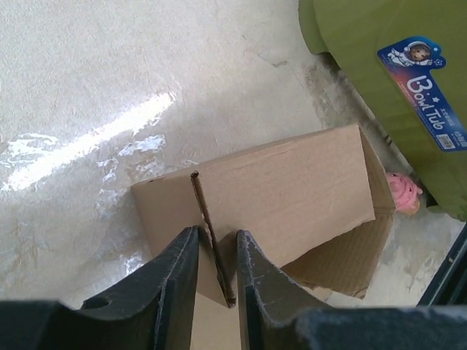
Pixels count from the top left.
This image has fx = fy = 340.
[request] If the camera panned right, would the box seen at (311, 196)'s distance from the centre of the view grow?
[reply] No.
[request] Turning the image 90 degrees counterclockwise, in which half would the pink ice-cream toy land, top or bottom?
[reply] Top.
[request] Is nudging the pink ice-cream toy to the right in the camera frame the way to close the gap between it and the gripper?
[reply] No.
